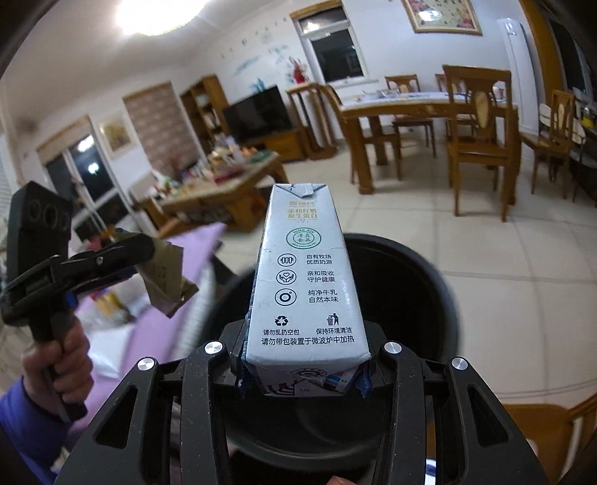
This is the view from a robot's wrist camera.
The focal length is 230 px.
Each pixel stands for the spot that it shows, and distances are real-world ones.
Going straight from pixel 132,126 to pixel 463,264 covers 4.691 metres.
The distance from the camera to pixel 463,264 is 1.047 metres.
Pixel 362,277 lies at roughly 0.304 metres from the camera.
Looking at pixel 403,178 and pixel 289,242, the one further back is pixel 403,178.
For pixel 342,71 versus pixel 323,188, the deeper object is pixel 342,71.
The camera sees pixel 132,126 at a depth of 2.754 metres.
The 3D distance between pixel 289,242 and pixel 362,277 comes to 0.215 metres.
